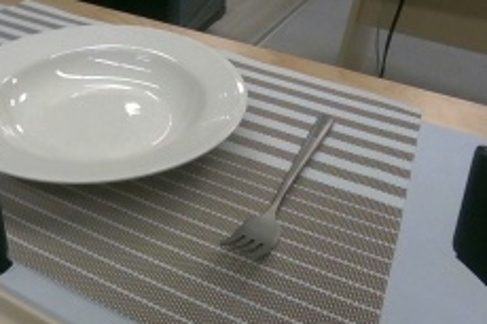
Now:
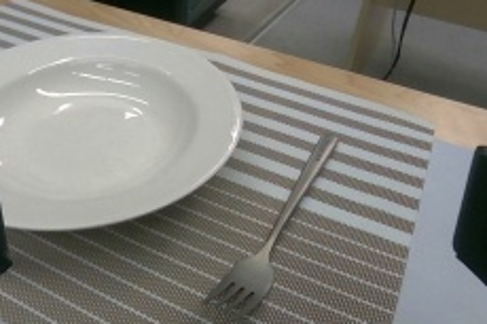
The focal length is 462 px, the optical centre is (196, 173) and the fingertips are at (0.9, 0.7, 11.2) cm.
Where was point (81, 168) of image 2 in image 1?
[96, 138]
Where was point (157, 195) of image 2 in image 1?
[165, 161]
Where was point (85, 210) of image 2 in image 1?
[96, 171]
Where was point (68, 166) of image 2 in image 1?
[85, 136]
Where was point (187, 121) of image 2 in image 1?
[195, 102]
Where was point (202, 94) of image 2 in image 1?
[208, 78]
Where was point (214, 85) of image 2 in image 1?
[220, 71]
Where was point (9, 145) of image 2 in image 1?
[30, 116]
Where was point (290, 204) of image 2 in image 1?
[292, 173]
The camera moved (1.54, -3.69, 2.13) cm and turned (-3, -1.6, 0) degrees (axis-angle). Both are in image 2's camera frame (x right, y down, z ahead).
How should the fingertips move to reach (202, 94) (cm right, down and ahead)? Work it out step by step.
In image 1: (208, 78)
Lens distortion: small
Corrected for the turn = (208, 78) rotated by (3, 1.6, 0) degrees = (221, 52)
Shift in y = 52 - 94 = -42 px
Pixels from centre = 52 - 173 = -121 px
Depth = (focal length * move down - pixels from centre * move ahead) / shift = (462 * (-3.69) - (-121) * 2.13) / (-42) = (-1704.78 - (-257.73)) / (-42) = -1447.05 / (-42) = 34.5 cm
Right of the camera = (x - centre x) * depth / focal length = (202 - 196) * 34.5 / 462 = 0.4 cm
Down from the camera = (y - centre y) * depth / focal length = (94 - 173) * 34.5 / 462 = -5.9 cm
From the fingertips = (right, down, depth) - fingertips = (0.4, -5.9, 34.5) - (0.9, 0.7, 11.2) = (-0.5, -6.6, 23.3) cm
Would closing now pinch that exact spot? no
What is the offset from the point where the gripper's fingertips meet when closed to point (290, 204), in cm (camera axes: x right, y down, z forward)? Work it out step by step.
In image 1: (292, 173)
Lens distortion: small
Corrected for the turn = (292, 173) rotated by (3, 1.6, 0) degrees = (306, 149)
Shift in y = 149 - 204 = -55 px
Pixels from centre = 149 - 173 = -24 px
Depth = (focal length * move down - pixels from centre * move ahead) / shift = (462 * (-3.69) - (-24) * 2.13) / (-55) = (-1704.78 - (-51.12)) / (-55) = -1653.66 / (-55) = 30.1 cm
Right of the camera = (x - centre x) * depth / focal length = (290 - 196) * 30.1 / 462 = 6.1 cm
Down from the camera = (y - centre y) * depth / focal length = (204 - 173) * 30.1 / 462 = 2.0 cm
From the fingertips = (right, down, depth) - fingertips = (6.1, 2.0, 30.1) - (0.9, 0.7, 11.2) = (5.2, 1.3, 18.9) cm
Would closing now pinch that exact spot? no
